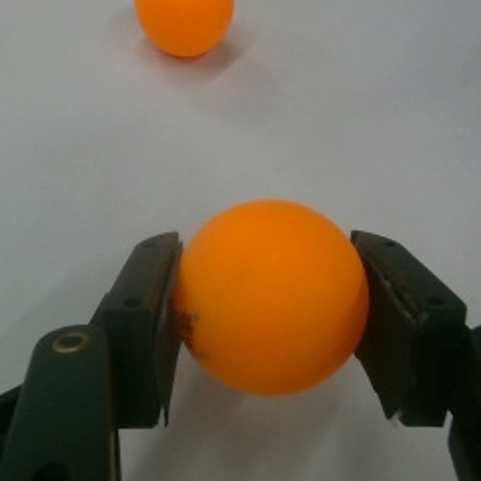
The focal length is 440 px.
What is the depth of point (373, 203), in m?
0.16
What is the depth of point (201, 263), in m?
0.07
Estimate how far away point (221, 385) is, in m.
0.12
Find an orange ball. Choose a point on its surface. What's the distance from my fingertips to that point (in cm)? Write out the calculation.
Where the fingertips would meet: at (259, 269), depth: about 11.4 cm
Orange ball: at (271, 295), depth: about 6.7 cm
Ahead = object depth - fingertip depth = 6.7 - 11.4 = -4.7 cm
Right of the fingertips: about -0.2 cm
Down from the fingertips: about 0.1 cm
Total distance = sqrt(ahead^2 + right^2 + down^2) = sqrt((-4.7)^2 + (-0.2)^2 + 0.1^2) = 4.7 cm
